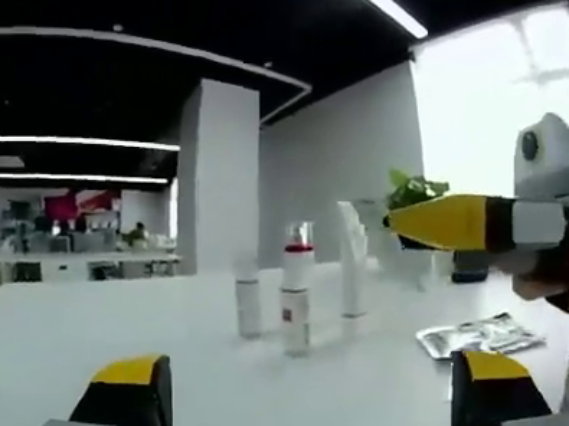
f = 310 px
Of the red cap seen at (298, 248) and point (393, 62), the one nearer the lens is the red cap seen at (298, 248).
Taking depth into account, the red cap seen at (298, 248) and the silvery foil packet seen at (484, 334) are 302 mm apart.
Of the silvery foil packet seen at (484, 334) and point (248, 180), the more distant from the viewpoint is point (248, 180).
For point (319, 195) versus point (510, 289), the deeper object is point (319, 195).
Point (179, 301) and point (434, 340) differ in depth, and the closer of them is point (434, 340).
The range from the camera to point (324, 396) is 236 mm.
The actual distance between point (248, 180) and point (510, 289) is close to 2768 mm.
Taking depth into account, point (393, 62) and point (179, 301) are 2837 mm apart.
